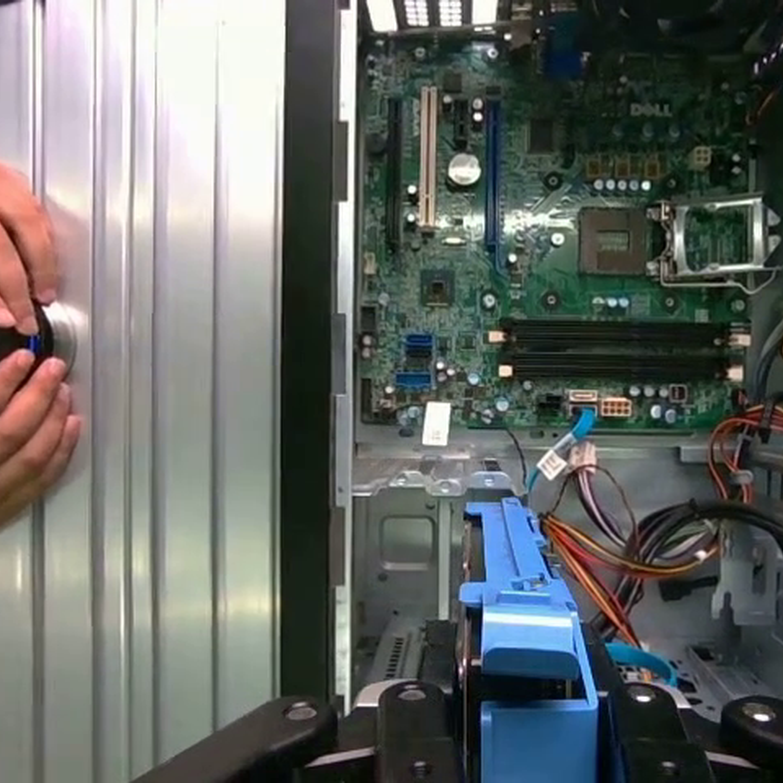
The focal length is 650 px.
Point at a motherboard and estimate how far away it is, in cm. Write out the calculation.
Location: (527, 172)
Opposite edges: (550, 427), (560, 55)
Span in pixels = sqrt((560 - 550)^2 + (427 - 55)^2) = 372 px
Physical span: about 22.9 cm
Distance = focal length * physical span / span in pixels = 650 * 22.9 / 372 = 40.0 cm
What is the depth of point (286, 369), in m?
0.248
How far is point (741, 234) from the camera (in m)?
0.406
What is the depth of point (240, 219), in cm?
42.1
